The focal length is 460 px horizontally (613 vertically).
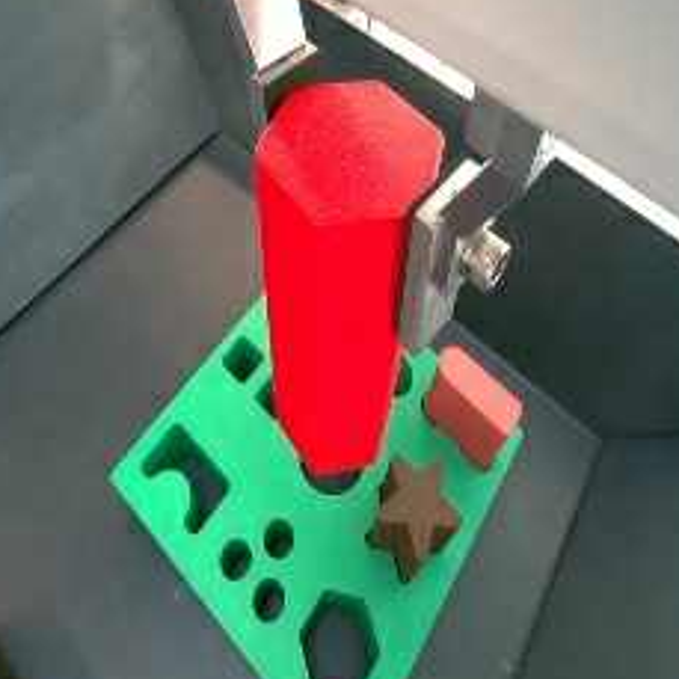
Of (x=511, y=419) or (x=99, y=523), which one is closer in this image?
(x=511, y=419)

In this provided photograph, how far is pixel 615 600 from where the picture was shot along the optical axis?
0.334m

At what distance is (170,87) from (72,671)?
0.448 m

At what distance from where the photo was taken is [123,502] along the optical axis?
1.248ft

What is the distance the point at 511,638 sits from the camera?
358mm

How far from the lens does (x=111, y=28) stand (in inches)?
19.43

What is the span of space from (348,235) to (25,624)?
0.374 meters

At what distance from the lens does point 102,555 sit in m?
0.363

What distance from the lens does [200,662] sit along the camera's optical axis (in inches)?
13.27

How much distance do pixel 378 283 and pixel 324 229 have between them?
0.081ft

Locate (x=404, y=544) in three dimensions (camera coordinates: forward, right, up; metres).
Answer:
(0.302, 0.043, -0.101)

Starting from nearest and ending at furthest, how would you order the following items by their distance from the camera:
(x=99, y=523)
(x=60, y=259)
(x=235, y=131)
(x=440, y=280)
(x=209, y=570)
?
(x=440, y=280), (x=209, y=570), (x=99, y=523), (x=60, y=259), (x=235, y=131)

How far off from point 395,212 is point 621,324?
34.0cm

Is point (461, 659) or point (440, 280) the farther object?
point (461, 659)

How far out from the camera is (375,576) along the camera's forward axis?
0.323 metres

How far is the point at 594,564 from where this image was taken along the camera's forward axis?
1.180 ft

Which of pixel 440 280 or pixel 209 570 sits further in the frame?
pixel 209 570

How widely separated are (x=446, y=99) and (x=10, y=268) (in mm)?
422

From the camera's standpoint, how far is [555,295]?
402 millimetres

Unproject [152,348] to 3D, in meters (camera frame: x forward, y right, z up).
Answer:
(0.441, -0.180, -0.006)

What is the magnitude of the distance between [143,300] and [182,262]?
5.0 cm

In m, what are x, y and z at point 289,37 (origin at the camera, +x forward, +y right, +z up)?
(0.141, -0.015, 0.069)

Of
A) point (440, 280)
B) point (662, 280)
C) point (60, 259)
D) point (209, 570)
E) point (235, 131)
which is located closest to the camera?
point (440, 280)
